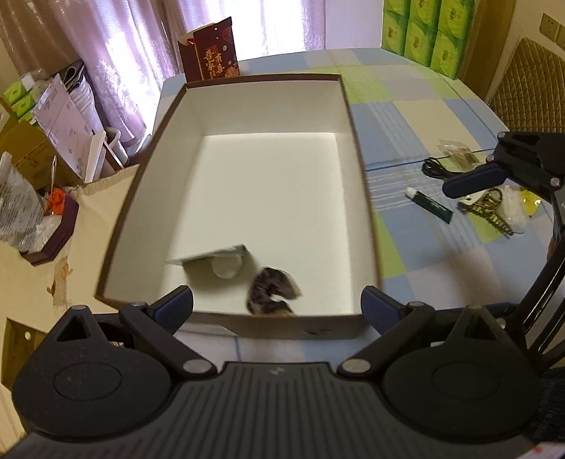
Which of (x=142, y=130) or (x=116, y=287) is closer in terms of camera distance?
(x=116, y=287)

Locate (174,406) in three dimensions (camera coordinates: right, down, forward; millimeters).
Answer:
(-22, 37, 44)

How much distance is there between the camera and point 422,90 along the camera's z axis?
529mm

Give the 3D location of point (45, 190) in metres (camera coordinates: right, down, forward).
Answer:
(-0.931, -0.149, 0.753)

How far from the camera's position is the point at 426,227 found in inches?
13.74

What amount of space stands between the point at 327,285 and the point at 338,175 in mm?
173

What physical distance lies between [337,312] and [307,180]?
198 mm

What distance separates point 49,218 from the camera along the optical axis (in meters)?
0.677

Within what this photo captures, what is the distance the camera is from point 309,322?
8.27 inches

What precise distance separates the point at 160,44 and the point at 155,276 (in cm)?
141.2

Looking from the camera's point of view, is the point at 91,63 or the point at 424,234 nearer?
the point at 424,234

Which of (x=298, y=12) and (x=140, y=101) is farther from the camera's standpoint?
(x=140, y=101)

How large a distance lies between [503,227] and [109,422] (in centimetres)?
48.2

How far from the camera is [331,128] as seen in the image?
440 millimetres

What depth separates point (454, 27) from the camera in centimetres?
43.6

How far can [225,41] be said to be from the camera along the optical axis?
0.447 m

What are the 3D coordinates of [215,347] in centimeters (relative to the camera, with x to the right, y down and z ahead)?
(-7.6, 13.5, 28.4)

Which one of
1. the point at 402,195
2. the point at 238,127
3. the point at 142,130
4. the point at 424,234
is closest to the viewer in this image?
the point at 424,234

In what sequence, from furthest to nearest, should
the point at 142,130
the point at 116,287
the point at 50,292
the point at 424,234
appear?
1. the point at 142,130
2. the point at 50,292
3. the point at 424,234
4. the point at 116,287

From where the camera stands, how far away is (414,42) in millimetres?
561

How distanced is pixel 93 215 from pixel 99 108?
3.211 feet

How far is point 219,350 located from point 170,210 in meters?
0.198

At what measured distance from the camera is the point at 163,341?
0.241 feet
